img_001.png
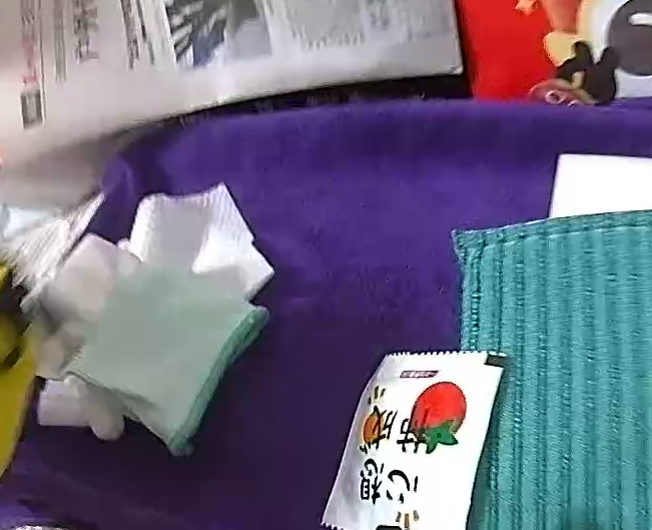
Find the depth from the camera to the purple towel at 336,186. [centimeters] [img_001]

roughly 31.1 centimeters

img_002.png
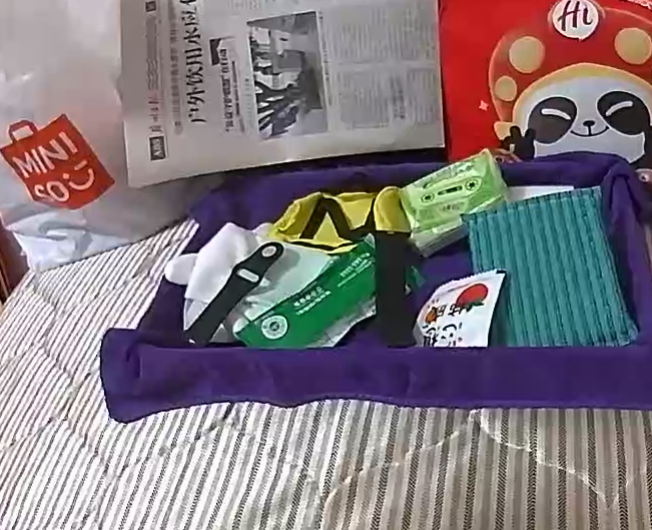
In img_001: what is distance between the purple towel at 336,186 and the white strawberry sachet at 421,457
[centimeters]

roughly 16.8 centimeters

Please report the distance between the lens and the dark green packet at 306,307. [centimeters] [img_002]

roughly 40.8 centimeters

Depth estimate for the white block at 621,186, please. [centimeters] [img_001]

roughly 21.3 centimeters

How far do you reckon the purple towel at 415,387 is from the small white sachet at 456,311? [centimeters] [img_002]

roughly 5.4 centimeters

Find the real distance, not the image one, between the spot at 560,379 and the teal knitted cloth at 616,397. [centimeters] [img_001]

roughly 1.7 centimeters

